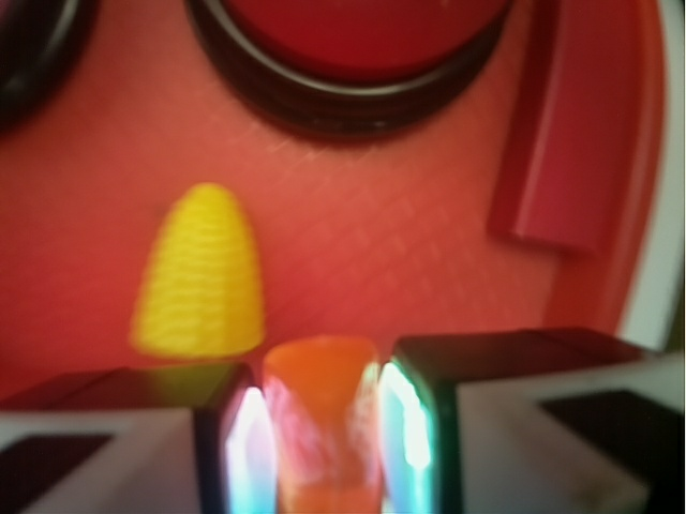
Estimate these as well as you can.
Work out how far pixel <215, 169> is from the camera's viewpoint. Give it in centimeters.
Answer: I'd estimate 10.4 centimetres.
How far off is pixel <629, 105> from pixel <636, 141>? Give it in centimeters.
Answer: Around 1.1 centimetres.
Let me know the depth of pixel <636, 141>. Give it in centimeters.
Answer: Maybe 9.7 centimetres.
Work out how far pixel <629, 105> is from the camera's viewpoint. Give it in centimeters.
Answer: It's about 9.6 centimetres away.
Estimate the camera's range to pixel <556, 228>. Give it in centimeters.
Answer: That's 10.0 centimetres.
